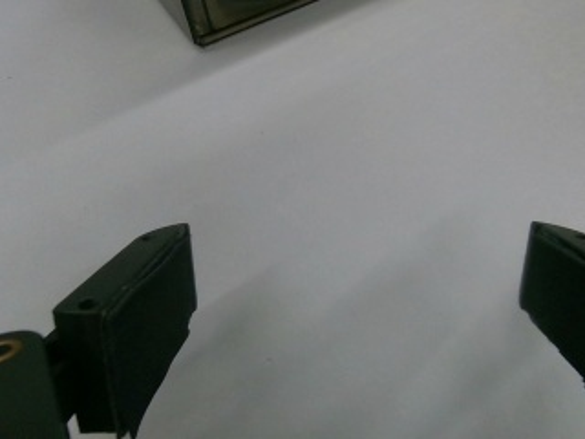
Give the depth of the point at (x=229, y=19) relative to the camera. A rough figure will do. approx. 174 mm
The point at (x=95, y=185) or the point at (x=227, y=381), which one's closer? the point at (x=227, y=381)
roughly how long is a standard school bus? about 10 to 14 metres
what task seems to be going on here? hard to tell, maybe reaching for something
What's nearer the camera in this picture, the point at (x=85, y=136) or the point at (x=302, y=390)? the point at (x=302, y=390)
The point at (x=408, y=178) is less than 240 mm from camera, true? yep
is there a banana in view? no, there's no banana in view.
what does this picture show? two black gripper fingers are open over a plain pale surface, with the corner of a dark, shiny-looking object at the top edge.
